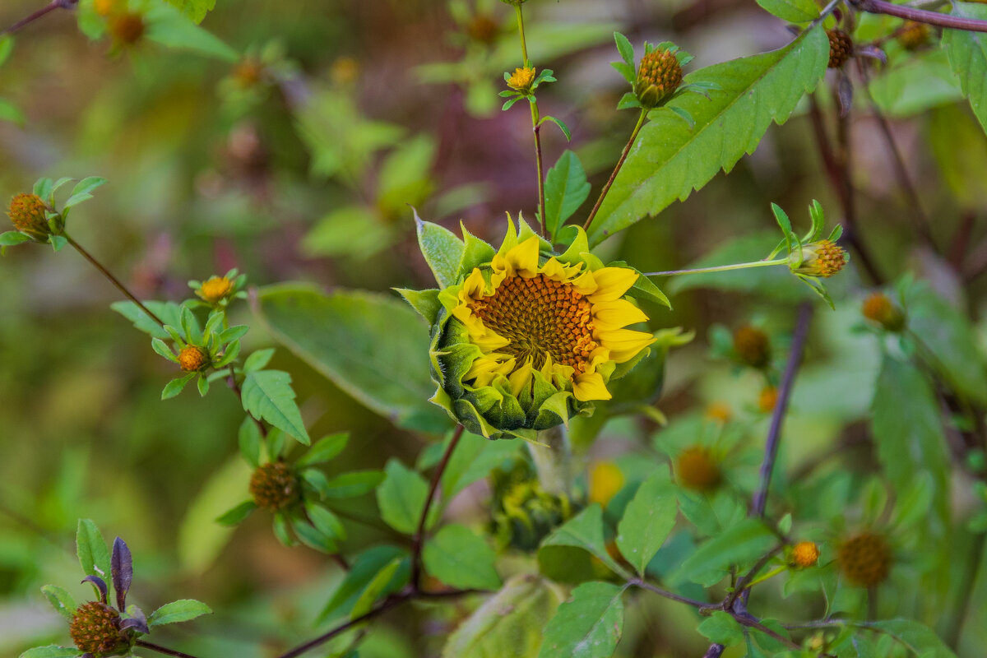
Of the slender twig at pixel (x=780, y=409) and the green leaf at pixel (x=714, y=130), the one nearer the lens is the green leaf.
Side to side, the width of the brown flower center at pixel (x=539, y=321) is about 3 centimeters.
